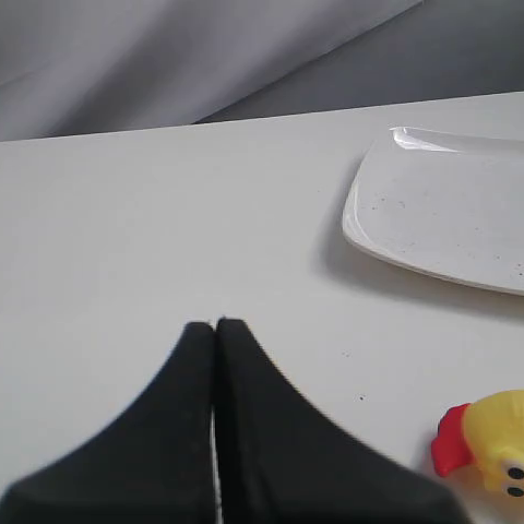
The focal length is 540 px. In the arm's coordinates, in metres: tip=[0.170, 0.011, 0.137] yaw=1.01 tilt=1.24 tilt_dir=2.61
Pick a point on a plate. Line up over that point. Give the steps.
Plate: pixel (464, 213)
Going straight down, the gripper lands: below the picture
Offset right in the picture ≈ 0.192 m
Offset up in the picture ≈ 0.283 m
Picture right, in the arm's axes = (cos(yaw), sin(yaw)) = (cos(1.01), sin(1.01)) = (0.532, 0.847)
Picture up, in the arm's axes = (-sin(yaw), cos(yaw)) = (-0.847, 0.532)
Move = offset right × picture right + offset up × picture up = 0.192 × (0.532, 0.847) + 0.283 × (-0.847, 0.532) = (-0.138, 0.313) m
Goal = tip + move = (0.170, 0.011) + (-0.138, 0.313) = (0.032, 0.324) m
Distance to move = √((-0.138)² + 0.313²) = 0.342 m
Lined up already (within 0.02 m)? 0.342 ≥ 0.02, so no
